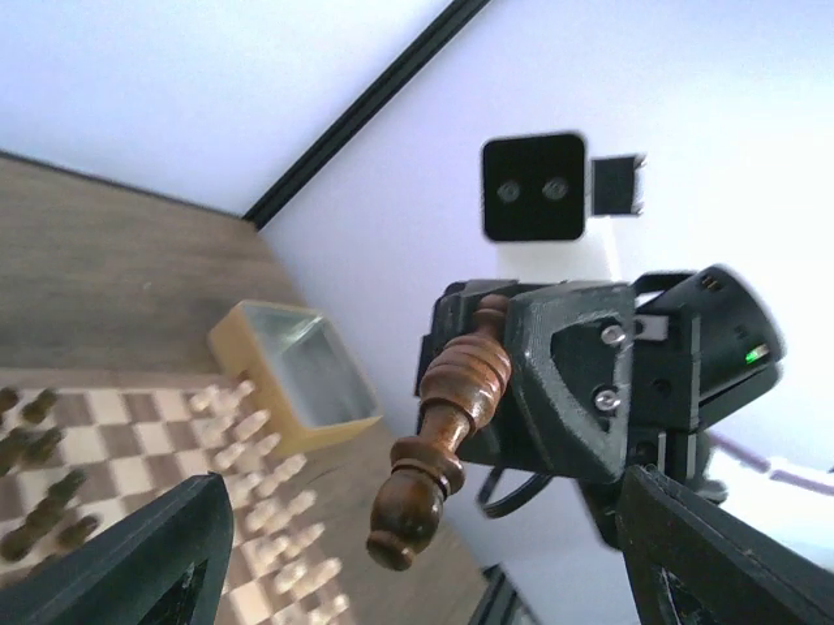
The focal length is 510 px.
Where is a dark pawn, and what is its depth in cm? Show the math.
Pixel: (73, 534)
Edges: (59, 545), (99, 520)
Size in the image = √((99 - 59)² + (545 - 520)²) = 47 px
Real size ≈ 2.9 cm
Depth = focal length × real size / size in the image = 510 × 2.9 / 47 = 31.5 cm
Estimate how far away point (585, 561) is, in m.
0.758
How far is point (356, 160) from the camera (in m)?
0.903
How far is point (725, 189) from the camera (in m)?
0.704
